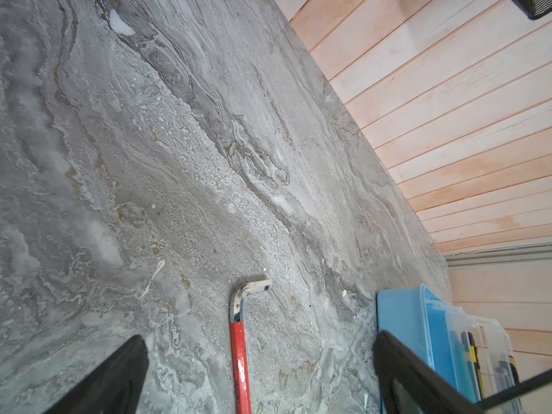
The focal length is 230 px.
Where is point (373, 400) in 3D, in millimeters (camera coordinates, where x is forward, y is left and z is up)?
(334, -137, -257)

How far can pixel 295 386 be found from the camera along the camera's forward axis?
0.239 meters

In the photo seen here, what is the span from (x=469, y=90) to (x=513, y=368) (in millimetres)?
480

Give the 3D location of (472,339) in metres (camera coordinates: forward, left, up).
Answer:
(0.422, -0.337, -0.215)

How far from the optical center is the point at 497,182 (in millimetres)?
640

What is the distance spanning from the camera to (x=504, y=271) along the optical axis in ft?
2.639

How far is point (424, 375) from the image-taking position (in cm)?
7.0

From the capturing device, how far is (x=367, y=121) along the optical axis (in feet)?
1.926

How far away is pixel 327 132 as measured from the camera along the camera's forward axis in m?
0.438

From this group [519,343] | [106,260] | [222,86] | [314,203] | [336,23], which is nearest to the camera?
[106,260]

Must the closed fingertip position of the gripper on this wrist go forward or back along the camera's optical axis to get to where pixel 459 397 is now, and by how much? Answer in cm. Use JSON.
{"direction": "back", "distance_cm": 2.9}

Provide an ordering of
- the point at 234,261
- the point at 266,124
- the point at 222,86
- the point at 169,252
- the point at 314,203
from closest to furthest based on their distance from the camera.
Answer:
the point at 169,252 → the point at 234,261 → the point at 222,86 → the point at 266,124 → the point at 314,203

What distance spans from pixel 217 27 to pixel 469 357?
57.4 centimetres

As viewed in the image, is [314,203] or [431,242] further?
[431,242]

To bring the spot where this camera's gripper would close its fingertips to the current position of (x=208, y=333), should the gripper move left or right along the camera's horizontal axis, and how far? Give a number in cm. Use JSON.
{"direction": "left", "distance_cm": 4.9}

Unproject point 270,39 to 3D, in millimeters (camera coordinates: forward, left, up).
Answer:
(378, 11, 250)

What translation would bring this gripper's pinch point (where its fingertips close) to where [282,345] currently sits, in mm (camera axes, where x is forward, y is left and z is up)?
(148, -14, -83)

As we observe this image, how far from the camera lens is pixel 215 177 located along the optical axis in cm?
23.3

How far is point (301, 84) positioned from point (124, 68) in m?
0.293

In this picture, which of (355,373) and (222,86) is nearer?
(222,86)

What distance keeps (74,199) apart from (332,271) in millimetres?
304

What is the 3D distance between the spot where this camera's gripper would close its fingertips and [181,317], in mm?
110

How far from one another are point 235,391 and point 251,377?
0.020 m

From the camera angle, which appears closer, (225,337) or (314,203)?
(225,337)

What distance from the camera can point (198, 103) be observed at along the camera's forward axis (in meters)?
0.241

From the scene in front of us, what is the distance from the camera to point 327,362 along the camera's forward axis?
0.284 meters

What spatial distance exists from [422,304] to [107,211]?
0.411m
